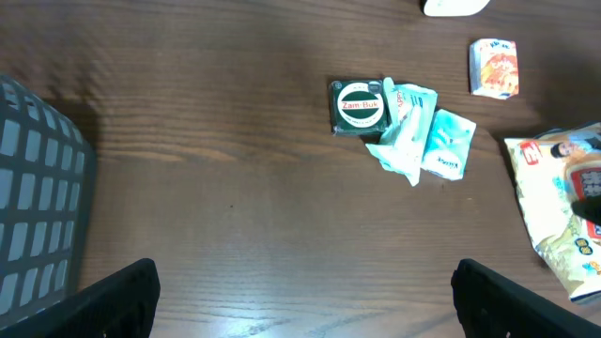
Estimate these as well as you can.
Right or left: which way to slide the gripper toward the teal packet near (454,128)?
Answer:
Right
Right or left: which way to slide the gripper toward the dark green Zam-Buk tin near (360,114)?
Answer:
Right
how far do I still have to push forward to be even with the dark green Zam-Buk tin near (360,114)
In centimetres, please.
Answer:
28.3 cm
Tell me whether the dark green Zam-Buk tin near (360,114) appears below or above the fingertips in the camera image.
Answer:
Above
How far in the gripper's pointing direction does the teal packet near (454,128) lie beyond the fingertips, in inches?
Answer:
11.0 in
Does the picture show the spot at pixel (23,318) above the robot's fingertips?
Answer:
No
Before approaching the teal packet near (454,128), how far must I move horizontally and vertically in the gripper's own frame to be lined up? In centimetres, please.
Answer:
Right 18.2 cm; down 4.3 cm
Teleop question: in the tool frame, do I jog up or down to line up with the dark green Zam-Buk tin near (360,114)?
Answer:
Down
